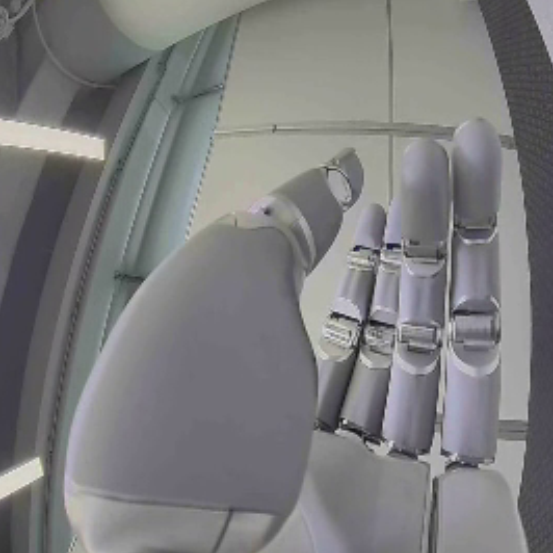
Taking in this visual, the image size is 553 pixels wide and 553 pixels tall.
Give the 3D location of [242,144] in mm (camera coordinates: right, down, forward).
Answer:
(-161, -493, 1261)

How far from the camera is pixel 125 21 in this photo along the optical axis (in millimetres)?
1125

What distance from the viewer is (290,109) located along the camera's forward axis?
3.956ft

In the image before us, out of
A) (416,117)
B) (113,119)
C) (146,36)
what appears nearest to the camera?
(416,117)

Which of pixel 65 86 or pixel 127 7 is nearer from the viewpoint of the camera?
pixel 127 7

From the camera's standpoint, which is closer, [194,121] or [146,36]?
[146,36]

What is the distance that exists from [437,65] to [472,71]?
16.2 cm

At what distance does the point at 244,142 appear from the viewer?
1.260 meters

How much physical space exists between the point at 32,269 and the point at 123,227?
664 millimetres

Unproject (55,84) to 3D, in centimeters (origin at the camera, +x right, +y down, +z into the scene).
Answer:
(-139.5, -95.2, 130.0)

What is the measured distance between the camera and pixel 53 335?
1341 mm

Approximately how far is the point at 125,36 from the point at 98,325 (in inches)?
54.37

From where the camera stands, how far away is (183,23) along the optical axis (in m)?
1.173

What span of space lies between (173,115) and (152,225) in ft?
2.275

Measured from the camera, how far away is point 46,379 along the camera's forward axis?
51.22 inches

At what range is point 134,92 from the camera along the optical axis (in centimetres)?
155.4

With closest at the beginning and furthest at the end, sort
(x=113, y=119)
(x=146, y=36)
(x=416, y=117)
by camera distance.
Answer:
(x=416, y=117) → (x=146, y=36) → (x=113, y=119)

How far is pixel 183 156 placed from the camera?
1.690m

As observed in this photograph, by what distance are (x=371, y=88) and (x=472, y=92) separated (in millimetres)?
447

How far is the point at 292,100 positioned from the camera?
121.0 centimetres

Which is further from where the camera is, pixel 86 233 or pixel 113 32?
pixel 86 233

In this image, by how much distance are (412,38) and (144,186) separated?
174.6cm

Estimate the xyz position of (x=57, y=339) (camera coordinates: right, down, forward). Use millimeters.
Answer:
(-1285, 305, 1363)
